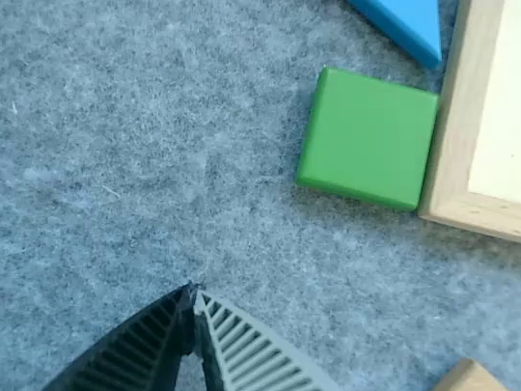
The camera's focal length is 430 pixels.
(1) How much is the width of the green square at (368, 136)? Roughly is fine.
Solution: 4 centimeters wide.
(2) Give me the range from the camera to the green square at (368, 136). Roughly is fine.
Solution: About 13 centimeters from the camera.
